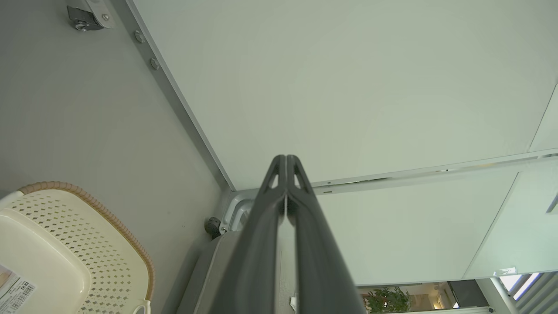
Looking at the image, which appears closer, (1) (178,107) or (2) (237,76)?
(2) (237,76)

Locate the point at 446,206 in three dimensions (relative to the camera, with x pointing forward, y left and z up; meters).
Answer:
(0.853, -0.680, -0.226)

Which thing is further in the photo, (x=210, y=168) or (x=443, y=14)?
(x=210, y=168)

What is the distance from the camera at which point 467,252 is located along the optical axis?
1.02m

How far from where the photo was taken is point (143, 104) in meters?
0.60

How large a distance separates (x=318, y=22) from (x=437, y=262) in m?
1.29

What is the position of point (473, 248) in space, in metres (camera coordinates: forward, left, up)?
(0.997, -0.942, -0.471)

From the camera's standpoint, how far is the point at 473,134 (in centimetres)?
65.6

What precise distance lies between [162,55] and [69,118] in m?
0.29

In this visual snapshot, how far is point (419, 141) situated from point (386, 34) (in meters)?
0.37

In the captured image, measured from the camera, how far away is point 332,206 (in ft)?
3.03

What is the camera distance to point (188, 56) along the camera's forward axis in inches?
23.39

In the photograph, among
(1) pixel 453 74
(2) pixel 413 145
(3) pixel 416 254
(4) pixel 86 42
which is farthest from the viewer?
(3) pixel 416 254

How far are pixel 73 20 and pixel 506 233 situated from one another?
1671mm

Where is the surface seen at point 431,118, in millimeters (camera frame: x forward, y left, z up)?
(643, -463, 101)

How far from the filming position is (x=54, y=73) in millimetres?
395

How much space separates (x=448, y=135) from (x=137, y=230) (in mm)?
937

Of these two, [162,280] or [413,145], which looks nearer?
[162,280]

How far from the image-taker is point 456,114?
62.4 centimetres

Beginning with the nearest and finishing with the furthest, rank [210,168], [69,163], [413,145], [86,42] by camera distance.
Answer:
1. [69,163]
2. [86,42]
3. [413,145]
4. [210,168]

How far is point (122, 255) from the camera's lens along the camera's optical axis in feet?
1.22

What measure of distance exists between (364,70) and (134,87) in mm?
631

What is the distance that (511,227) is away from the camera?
88.6cm
